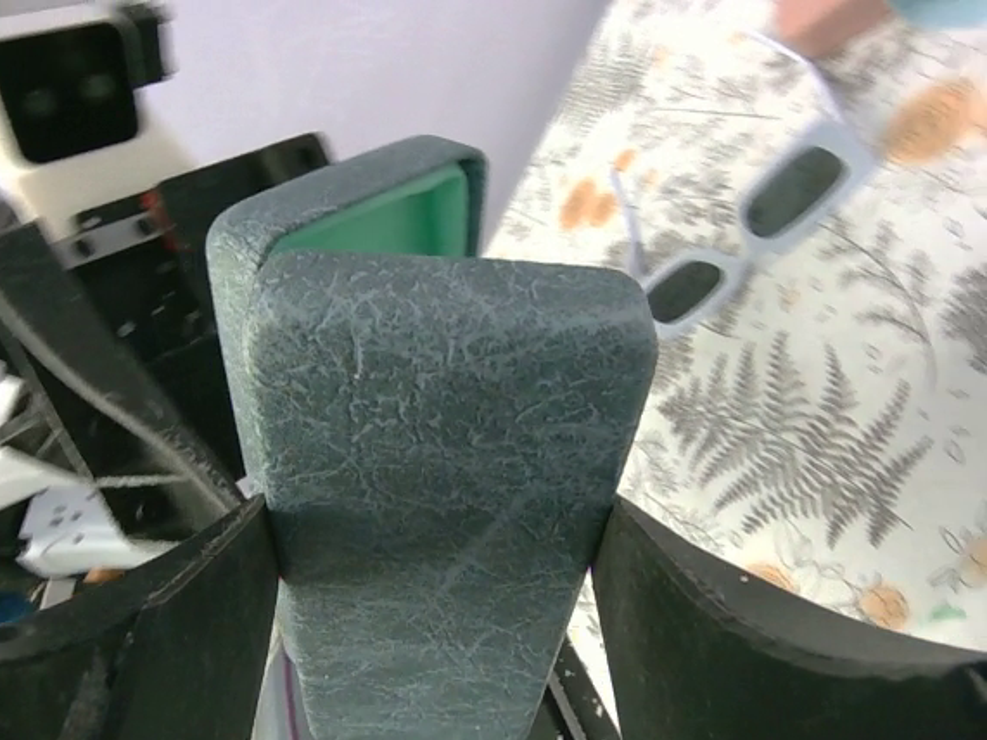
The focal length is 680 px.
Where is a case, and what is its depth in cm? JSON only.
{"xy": [434, 450], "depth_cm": 11.5}
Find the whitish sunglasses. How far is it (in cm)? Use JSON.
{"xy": [754, 199], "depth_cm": 34.2}
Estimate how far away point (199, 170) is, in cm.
22.2
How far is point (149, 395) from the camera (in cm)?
18.1
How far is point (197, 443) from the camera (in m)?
0.17
